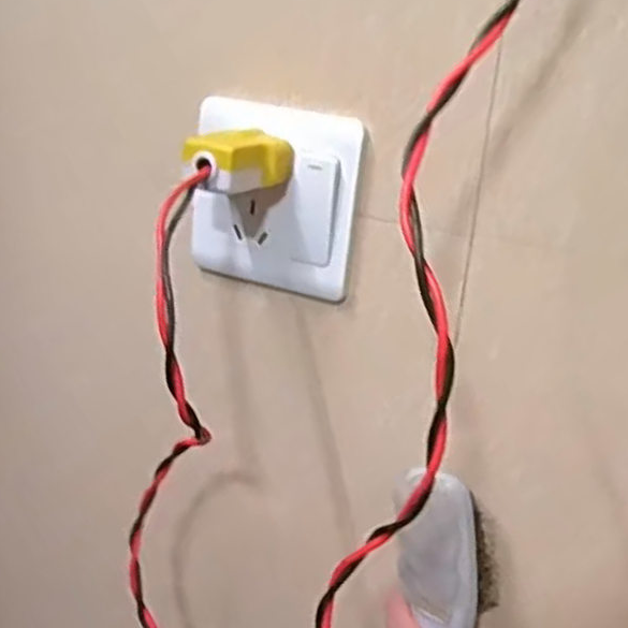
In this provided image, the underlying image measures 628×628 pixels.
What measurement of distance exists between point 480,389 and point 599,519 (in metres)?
0.079

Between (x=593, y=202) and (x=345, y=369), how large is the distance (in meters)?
0.143

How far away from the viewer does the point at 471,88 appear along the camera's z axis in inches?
13.97

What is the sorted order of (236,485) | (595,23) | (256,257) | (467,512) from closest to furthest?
(595,23) < (467,512) < (256,257) < (236,485)

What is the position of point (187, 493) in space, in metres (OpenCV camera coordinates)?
(-0.073, 0.104, 0.490)

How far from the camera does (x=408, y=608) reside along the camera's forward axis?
405 mm

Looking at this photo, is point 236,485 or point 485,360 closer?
point 485,360

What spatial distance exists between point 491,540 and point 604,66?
8.68 inches

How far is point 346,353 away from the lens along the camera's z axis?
0.416 m

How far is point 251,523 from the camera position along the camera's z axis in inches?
18.47

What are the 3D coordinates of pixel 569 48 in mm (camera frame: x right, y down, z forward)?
(102, -106, 337)

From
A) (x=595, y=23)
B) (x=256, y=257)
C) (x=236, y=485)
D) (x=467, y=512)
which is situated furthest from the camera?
(x=236, y=485)

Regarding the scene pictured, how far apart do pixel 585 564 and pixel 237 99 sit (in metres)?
0.273

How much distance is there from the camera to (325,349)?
421mm

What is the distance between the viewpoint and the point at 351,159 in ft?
1.250

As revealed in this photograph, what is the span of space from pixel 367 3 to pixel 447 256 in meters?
0.116

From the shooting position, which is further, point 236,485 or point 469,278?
point 236,485

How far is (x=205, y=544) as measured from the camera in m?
0.494

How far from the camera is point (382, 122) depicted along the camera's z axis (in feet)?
1.234

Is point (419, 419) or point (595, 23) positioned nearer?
point (595, 23)

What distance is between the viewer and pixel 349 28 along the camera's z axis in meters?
0.376

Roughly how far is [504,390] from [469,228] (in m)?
0.076

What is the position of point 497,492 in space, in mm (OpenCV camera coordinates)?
(87, 85, 398)
